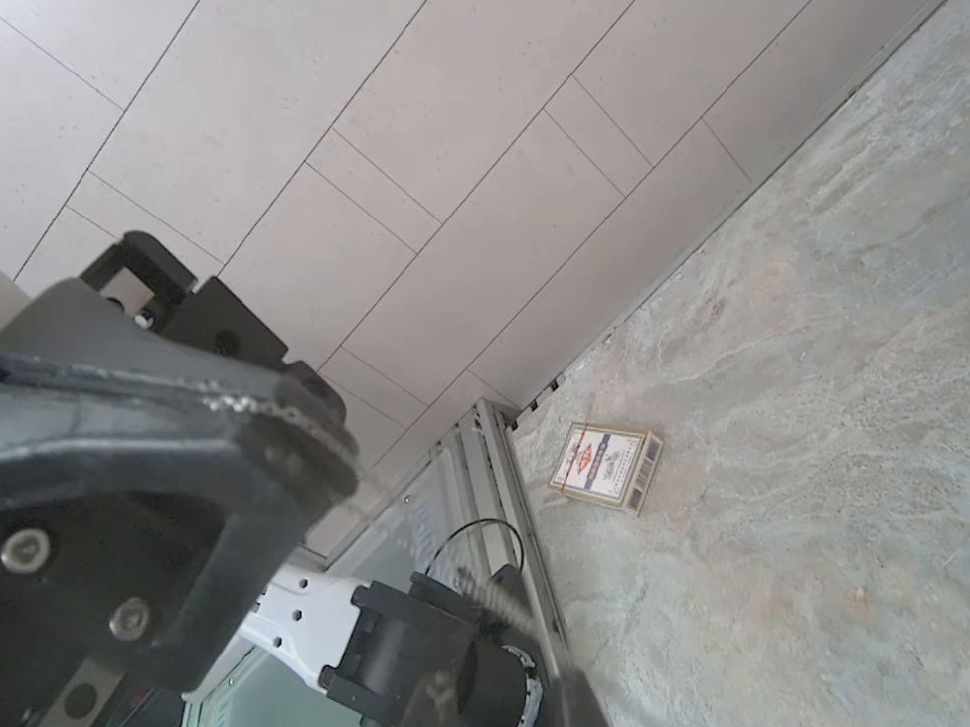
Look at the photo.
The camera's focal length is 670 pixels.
the small printed box near (x=604, y=467) measured width - 57 millimetres
